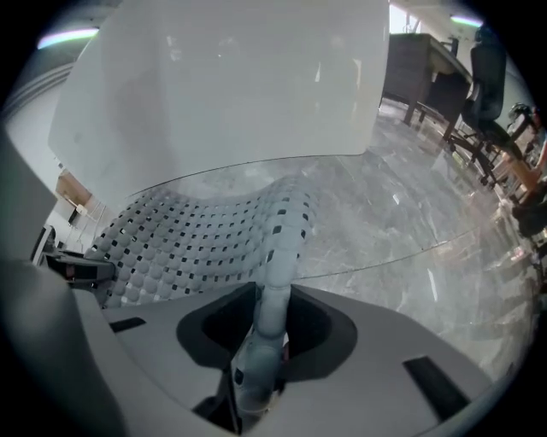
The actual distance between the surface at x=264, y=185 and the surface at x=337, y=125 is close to 260 mm.
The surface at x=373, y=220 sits 219 mm from the camera.
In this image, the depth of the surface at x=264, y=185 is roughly 308 mm.
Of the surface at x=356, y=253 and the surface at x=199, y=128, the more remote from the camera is the surface at x=199, y=128.
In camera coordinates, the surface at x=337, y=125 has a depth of 277 mm.
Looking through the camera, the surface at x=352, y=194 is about 261 mm away.
